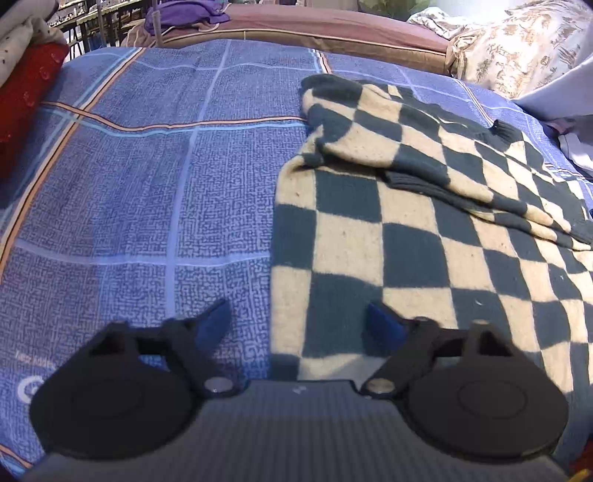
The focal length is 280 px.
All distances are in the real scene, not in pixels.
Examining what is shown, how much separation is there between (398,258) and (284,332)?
9.1 centimetres

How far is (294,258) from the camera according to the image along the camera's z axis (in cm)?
16.1

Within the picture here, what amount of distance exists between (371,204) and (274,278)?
9.5cm

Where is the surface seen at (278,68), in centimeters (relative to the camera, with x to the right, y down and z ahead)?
(-2.9, -25.0, 34.8)

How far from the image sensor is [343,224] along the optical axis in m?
0.183

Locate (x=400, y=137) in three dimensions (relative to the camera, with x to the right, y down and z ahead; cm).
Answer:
(10.3, -10.1, 25.0)

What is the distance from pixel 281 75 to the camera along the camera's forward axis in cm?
33.2

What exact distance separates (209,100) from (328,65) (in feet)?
0.683

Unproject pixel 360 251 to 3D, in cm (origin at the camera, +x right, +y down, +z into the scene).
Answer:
(4.0, 0.9, 17.2)

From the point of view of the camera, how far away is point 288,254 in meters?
0.162

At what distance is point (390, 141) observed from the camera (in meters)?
0.238

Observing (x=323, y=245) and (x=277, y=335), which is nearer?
(x=277, y=335)

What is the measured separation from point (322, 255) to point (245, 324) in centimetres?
6.2

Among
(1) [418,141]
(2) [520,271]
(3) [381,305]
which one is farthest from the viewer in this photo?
(1) [418,141]

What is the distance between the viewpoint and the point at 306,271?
15.6 cm

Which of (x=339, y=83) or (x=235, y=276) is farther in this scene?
(x=339, y=83)

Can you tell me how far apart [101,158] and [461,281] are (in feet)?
1.074

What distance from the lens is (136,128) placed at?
0.797 feet

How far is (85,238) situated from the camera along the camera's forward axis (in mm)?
162

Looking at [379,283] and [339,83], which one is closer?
[379,283]

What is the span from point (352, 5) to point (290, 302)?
7.865 feet

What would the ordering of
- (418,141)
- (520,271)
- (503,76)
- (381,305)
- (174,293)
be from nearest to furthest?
(381,305) → (174,293) → (520,271) → (418,141) → (503,76)

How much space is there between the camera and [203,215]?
0.191m
